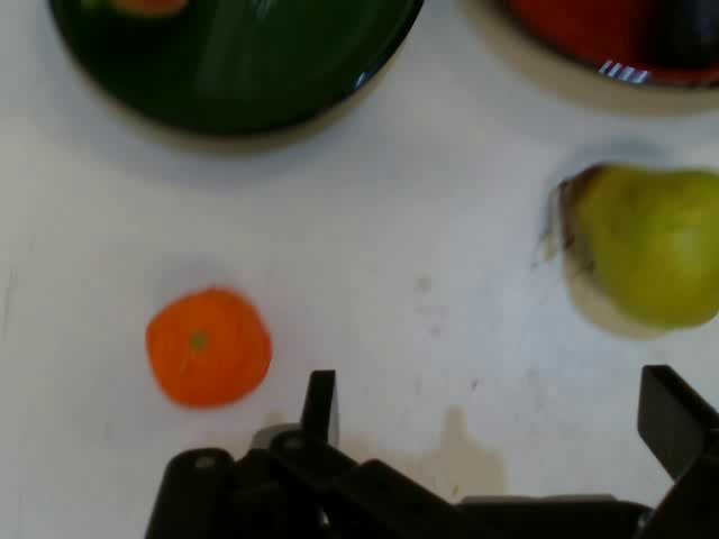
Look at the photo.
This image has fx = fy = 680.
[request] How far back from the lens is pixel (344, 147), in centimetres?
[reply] That's 39.5 centimetres.
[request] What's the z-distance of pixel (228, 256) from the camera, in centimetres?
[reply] About 39.1 centimetres from the camera.
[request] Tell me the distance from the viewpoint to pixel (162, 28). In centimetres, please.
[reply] Depth: 39.6 centimetres.
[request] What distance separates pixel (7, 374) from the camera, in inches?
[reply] Somewhere near 15.4 inches.
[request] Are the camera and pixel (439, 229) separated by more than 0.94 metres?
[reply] No
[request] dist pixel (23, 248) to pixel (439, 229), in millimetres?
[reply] ~243 millimetres
